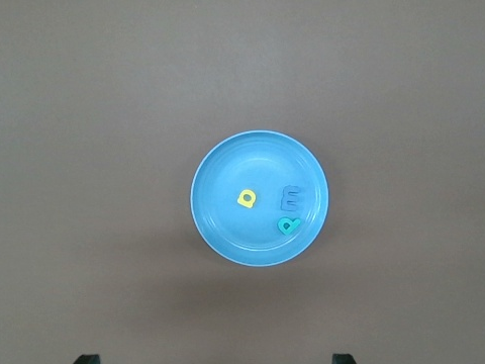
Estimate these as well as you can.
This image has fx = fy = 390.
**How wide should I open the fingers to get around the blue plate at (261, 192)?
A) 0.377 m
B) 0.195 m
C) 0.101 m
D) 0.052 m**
B

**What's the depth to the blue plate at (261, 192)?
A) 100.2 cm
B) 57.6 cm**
B

